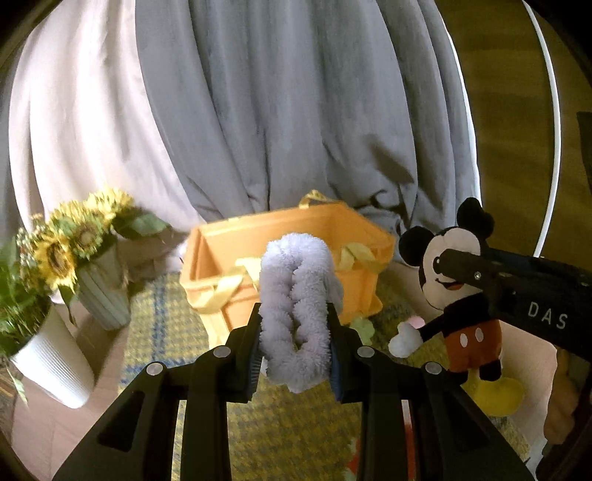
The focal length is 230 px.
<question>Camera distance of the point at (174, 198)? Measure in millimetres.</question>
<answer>~463 millimetres.</answer>
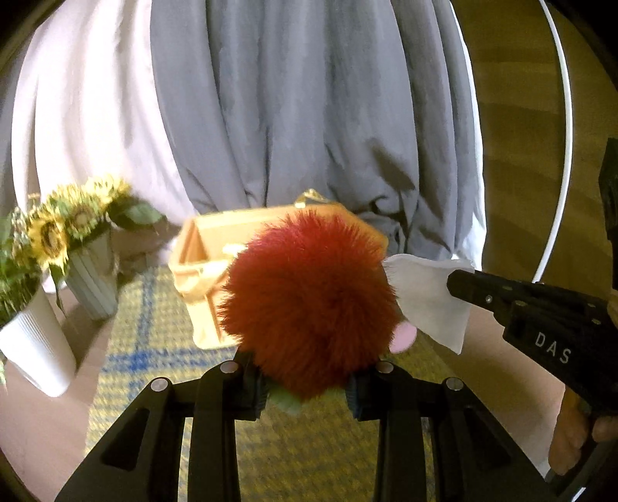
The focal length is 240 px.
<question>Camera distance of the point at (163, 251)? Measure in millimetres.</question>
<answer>~520 millimetres.</answer>
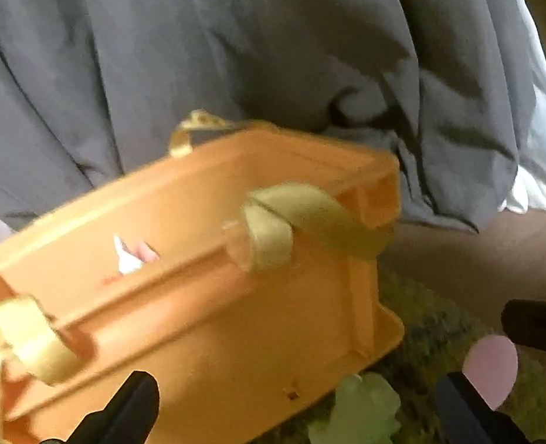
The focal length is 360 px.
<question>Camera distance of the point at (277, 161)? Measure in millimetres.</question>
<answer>~289 millimetres.</answer>
